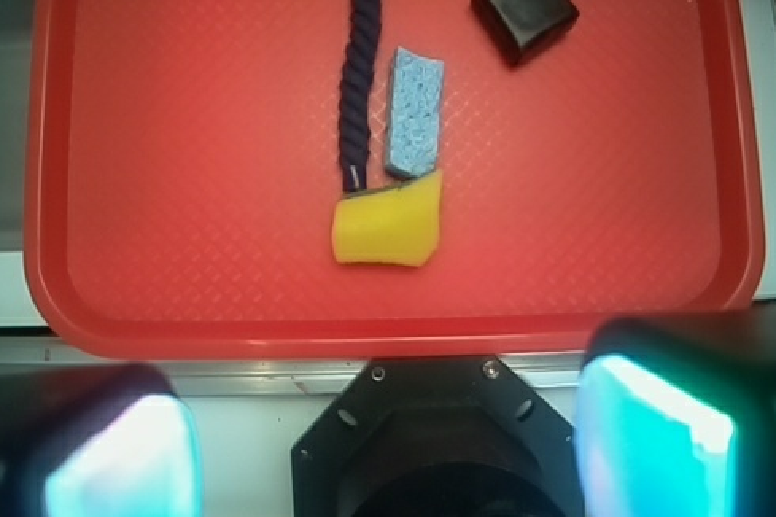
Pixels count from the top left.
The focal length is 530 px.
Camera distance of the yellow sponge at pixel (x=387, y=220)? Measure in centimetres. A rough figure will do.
29 centimetres.
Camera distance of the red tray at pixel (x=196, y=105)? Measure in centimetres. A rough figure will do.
30 centimetres.
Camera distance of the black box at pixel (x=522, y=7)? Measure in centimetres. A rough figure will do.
29 centimetres.
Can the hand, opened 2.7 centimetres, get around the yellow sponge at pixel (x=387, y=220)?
Nope.
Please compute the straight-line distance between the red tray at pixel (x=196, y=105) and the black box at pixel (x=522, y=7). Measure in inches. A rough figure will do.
8 inches.
